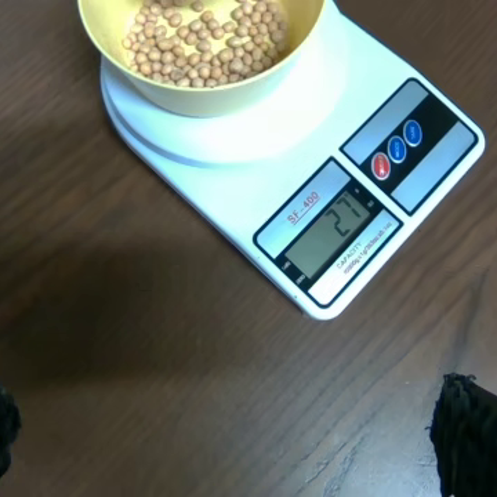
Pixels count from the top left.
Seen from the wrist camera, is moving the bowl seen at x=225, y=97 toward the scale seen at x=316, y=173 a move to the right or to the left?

right

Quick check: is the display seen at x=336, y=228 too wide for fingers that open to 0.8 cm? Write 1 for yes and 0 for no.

1

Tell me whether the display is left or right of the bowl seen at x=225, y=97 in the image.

right

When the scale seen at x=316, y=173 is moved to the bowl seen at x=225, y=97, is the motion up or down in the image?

up

